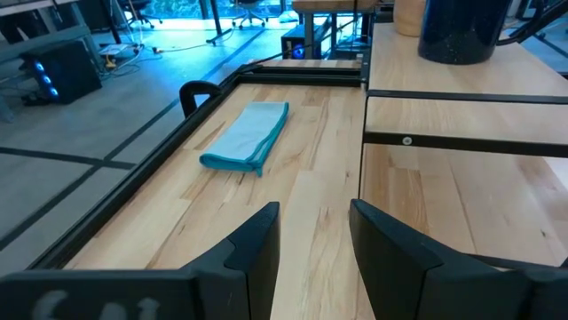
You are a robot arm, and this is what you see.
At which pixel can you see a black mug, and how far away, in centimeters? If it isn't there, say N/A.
x=461, y=32, 33 centimeters
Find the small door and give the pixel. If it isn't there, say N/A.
N/A
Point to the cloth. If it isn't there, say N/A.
x=244, y=133
